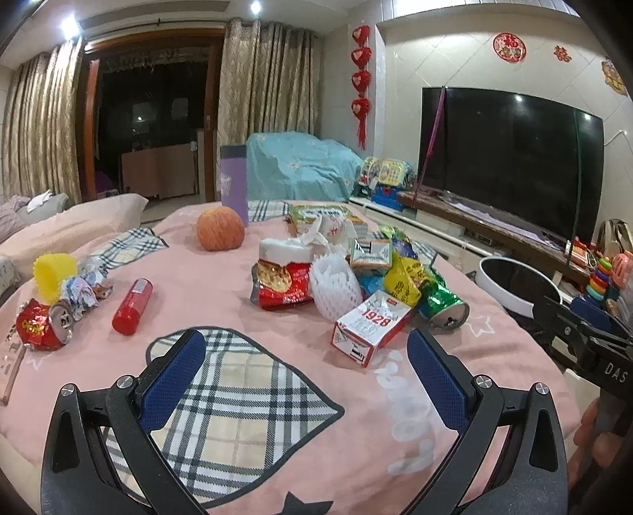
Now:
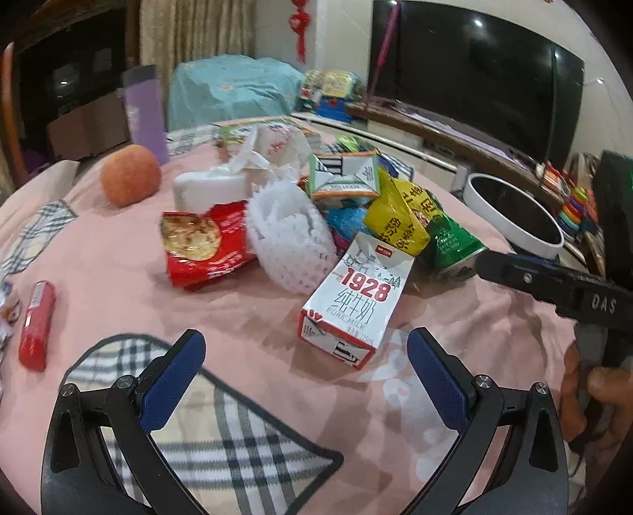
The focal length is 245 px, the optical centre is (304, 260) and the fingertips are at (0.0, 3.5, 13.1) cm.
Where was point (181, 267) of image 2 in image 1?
[266, 292]
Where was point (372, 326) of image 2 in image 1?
[374, 336]
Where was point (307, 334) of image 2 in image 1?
[336, 340]
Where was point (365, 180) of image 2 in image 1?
[383, 257]
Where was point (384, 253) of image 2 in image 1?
[391, 303]
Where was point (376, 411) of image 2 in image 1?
[370, 387]
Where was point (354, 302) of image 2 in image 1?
[366, 324]
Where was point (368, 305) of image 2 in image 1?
[374, 327]
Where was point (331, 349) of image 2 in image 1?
[349, 351]
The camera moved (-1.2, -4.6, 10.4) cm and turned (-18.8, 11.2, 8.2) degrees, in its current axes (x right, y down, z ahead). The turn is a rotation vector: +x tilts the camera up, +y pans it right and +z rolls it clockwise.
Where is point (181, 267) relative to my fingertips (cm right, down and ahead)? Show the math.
Match in image 1: (266, 292)
Lens distortion: small
Without the rotation = (266, 292) rotated by (18.8, -11.2, -8.2) degrees = (213, 219)
Shift in y = 219 − 267 = -48 px
Pixels from centre = 219 − 260 = -41 px
Depth = (focal length × move down − pixels from centre × move ahead) ÷ shift = (245 × (-4.6) − (-41) × 10.4) ÷ (-48) = (-1127 − (-426.4)) ÷ (-48) = -700.6 ÷ (-48) = 14.6 cm
Right of the camera ≈ -8.0 cm
Down from the camera ≈ 0.5 cm
From the fingertips = (right, down, depth) − fingertips = (-8.0, 0.5, 14.6) − (0.0, 3.5, 13.1) = (-8.0, -3.0, 1.5) cm
Between the fingers? no
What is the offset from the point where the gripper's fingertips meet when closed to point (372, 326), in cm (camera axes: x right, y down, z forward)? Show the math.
Match in image 1: (374, 336)
Lens distortion: small
Without the rotation = (374, 336) rotated by (18.8, -11.2, -8.2) degrees = (326, 246)
Shift in y = 246 − 326 = -80 px
Pixels from centre = 246 − 260 = -14 px
Depth = (focal length × move down − pixels from centre × move ahead) ÷ shift = (245 × (-4.6) − (-14) × 10.4) ÷ (-80) = (-1127 − (-145.6)) ÷ (-80) = -981.4 ÷ (-80) = 12.3 cm
Right of the camera ≈ 3.6 cm
Down from the camera ≈ 3.5 cm
From the fingertips = (right, down, depth) − fingertips = (3.6, 3.5, 12.3) − (0.0, 3.5, 13.1) = (3.6, 0.0, -0.8) cm
Between the fingers? maybe
